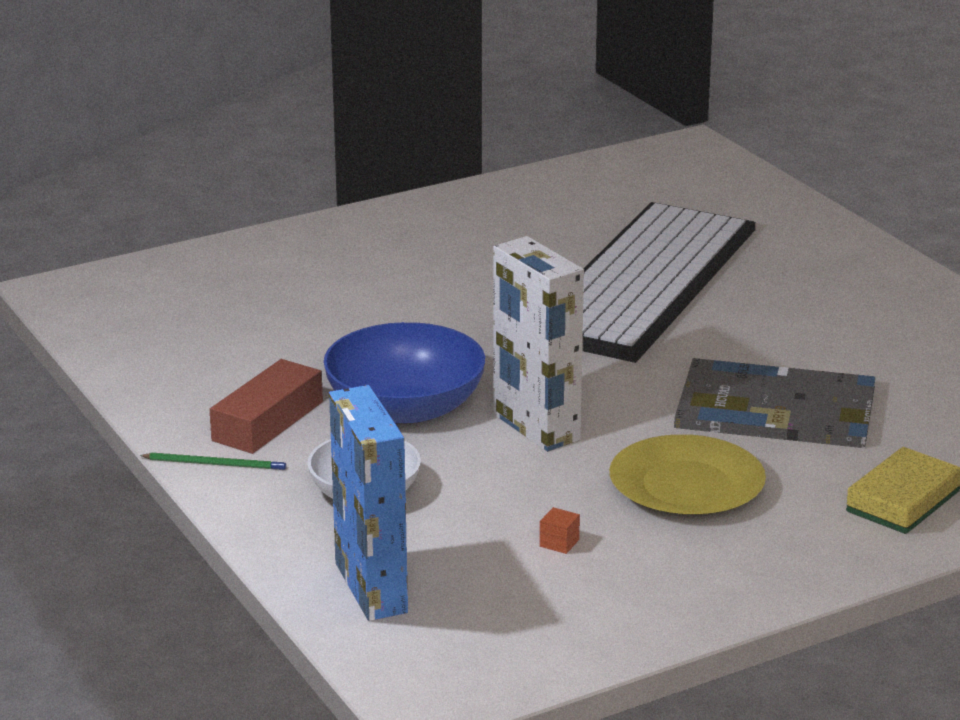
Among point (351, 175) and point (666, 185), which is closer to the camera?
point (666, 185)

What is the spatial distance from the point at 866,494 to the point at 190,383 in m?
0.696

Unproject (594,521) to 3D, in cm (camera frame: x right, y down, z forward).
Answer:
(10.4, 14.7, 213.4)

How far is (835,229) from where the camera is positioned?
2.693m

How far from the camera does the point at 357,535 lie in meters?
1.977

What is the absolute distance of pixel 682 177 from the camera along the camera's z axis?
9.273ft

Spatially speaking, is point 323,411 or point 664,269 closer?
point 323,411

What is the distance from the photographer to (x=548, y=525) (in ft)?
6.827

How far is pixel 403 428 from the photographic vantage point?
90.00 inches

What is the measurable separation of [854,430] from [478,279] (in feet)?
1.674

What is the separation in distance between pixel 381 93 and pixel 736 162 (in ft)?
4.851

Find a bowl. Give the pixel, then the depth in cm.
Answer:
(408, 367), 237.1 cm

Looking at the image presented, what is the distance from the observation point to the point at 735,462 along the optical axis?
2.205m

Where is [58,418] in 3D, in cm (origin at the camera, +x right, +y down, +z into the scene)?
(-73.7, 10.2, 409.2)

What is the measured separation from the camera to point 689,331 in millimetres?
2467

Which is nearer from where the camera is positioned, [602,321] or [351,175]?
[602,321]

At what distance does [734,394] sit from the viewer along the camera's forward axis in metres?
2.321

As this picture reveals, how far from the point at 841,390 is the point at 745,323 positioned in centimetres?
18.7

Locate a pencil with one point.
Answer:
(215,461)
